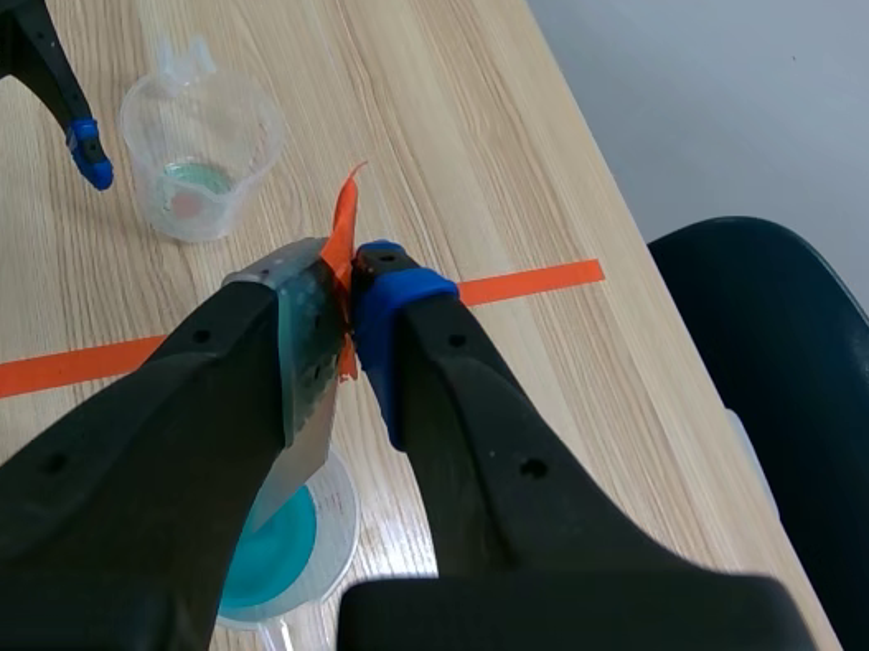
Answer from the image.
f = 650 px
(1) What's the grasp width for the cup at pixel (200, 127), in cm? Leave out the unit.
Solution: 9.4
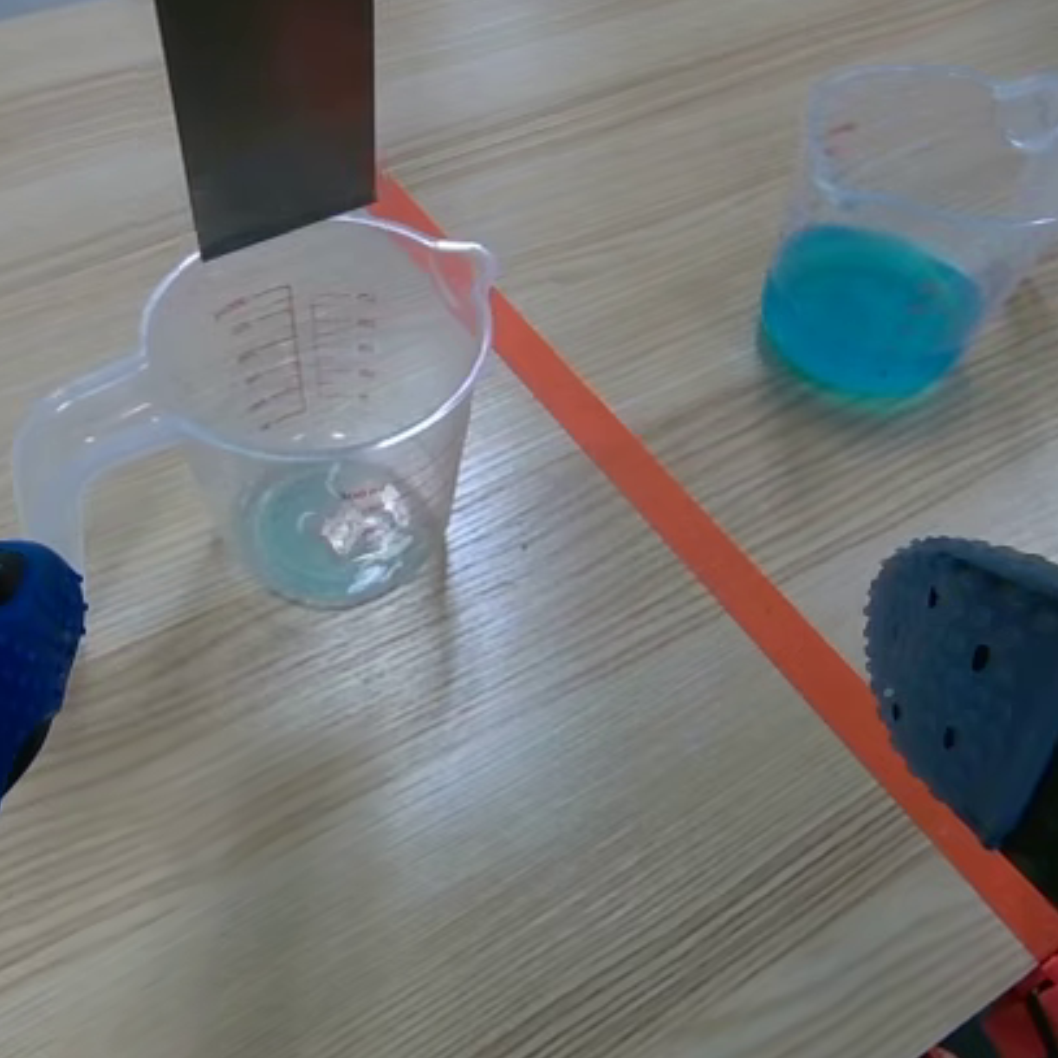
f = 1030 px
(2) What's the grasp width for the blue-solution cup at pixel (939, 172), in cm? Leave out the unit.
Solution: 7.7
